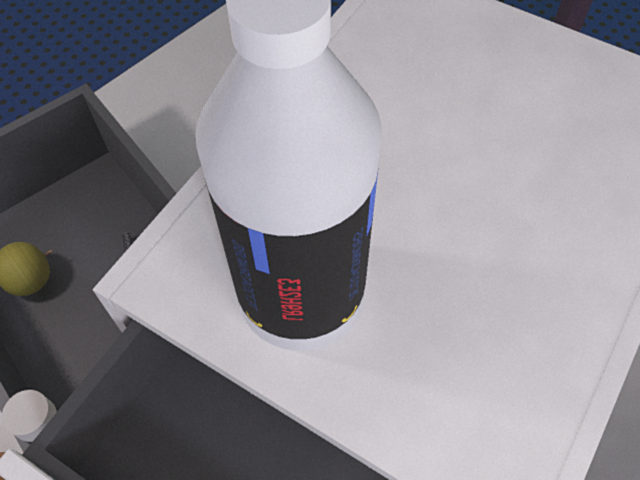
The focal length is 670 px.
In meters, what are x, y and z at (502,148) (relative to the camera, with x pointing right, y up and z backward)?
(0.110, 0.055, -0.405)

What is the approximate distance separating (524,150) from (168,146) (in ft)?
2.07

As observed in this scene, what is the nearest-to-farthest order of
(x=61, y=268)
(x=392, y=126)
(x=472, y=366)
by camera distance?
(x=472, y=366), (x=392, y=126), (x=61, y=268)

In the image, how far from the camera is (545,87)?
430 mm

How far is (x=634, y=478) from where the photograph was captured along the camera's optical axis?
0.71 metres

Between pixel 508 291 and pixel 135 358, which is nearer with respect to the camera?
pixel 508 291

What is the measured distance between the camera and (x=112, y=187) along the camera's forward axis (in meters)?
0.90

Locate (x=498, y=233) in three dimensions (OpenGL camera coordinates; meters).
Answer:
(0.100, 0.004, -0.375)

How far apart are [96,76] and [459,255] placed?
1867mm

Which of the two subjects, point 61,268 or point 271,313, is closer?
point 271,313

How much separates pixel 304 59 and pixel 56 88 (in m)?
1.99

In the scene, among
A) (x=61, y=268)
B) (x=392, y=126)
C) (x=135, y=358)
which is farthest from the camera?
(x=61, y=268)

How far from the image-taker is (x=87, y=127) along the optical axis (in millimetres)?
870

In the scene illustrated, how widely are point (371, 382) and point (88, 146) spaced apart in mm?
682

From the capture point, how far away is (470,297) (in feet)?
1.17

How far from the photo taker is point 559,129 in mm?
412

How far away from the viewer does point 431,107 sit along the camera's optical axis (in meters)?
0.42

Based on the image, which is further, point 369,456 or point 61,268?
point 61,268

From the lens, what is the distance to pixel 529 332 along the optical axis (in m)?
0.34

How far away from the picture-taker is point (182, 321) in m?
0.35

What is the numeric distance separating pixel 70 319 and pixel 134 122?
0.31m

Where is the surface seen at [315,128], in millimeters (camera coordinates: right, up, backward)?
(-1, 36, -214)

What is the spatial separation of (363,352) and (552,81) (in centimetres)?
22.3
